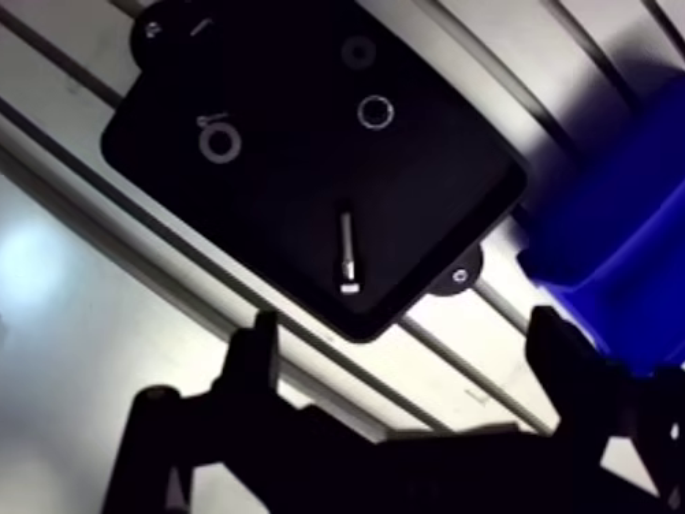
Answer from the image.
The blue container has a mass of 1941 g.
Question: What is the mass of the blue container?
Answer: The blue container has a mass of 1941 g.

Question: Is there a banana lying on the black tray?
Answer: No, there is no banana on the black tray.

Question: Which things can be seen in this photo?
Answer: A black tray with a bolt and some ring-shaped parts on it, a blue container, a slotted metal table and dark gripper fingers are in view.

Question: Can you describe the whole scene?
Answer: A black tray holding a few small metal parts sits on a slotted, light-coloured metal surface. Part of a blue container is visible at the right, and the dark gripper reaches in from the bottom. The lighting is uneven, with a bright glare at the left.

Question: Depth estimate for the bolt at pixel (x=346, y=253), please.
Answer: approximately 0.30 m

